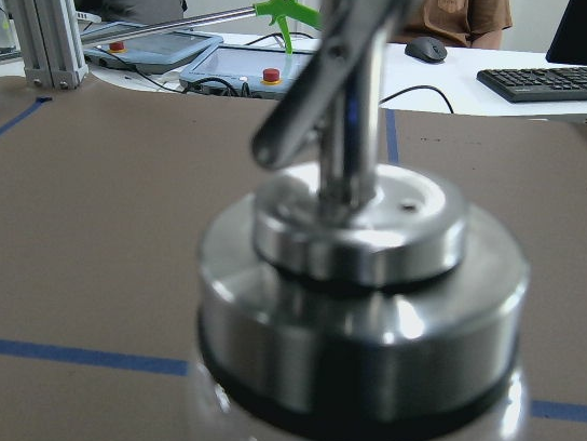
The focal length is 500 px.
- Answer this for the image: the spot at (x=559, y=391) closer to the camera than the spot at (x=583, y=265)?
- yes
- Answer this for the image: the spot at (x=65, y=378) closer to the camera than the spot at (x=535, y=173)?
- yes
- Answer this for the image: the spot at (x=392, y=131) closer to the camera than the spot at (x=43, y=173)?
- no
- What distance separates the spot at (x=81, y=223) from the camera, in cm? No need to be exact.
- I'd say 38 cm.
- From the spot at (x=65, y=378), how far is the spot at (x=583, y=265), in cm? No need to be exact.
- I get 35 cm.
